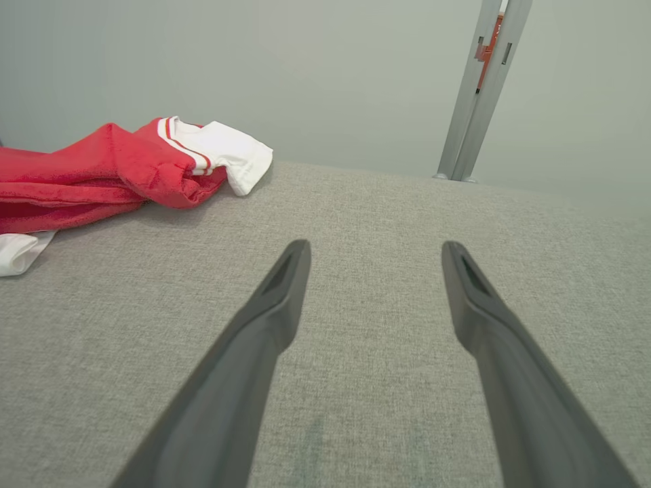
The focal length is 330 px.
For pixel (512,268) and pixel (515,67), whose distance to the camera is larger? pixel (515,67)
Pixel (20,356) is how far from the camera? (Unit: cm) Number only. 18.9
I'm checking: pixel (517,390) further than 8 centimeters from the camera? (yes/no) No.
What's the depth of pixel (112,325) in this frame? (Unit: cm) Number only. 20.3
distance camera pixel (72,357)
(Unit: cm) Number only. 18.9
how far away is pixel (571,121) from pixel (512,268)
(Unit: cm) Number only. 52.4
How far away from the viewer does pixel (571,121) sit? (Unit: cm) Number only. 57.1
